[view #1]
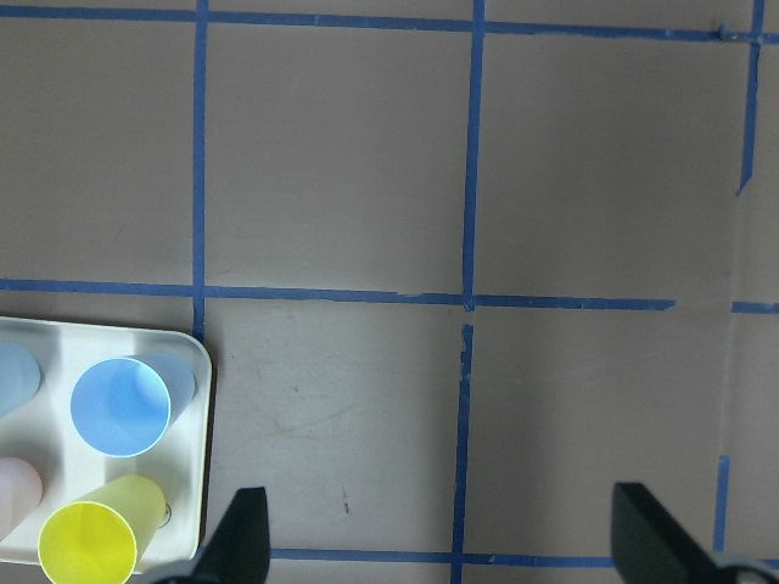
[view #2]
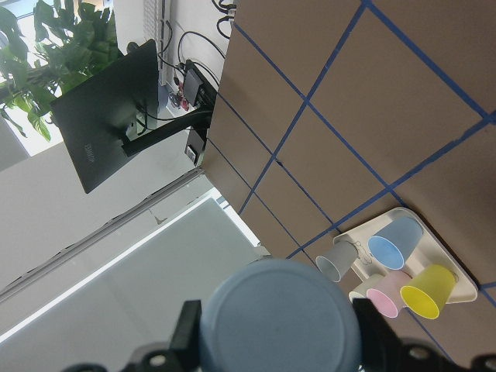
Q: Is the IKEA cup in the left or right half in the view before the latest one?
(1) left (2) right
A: 1
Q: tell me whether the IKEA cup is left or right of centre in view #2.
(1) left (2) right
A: 2
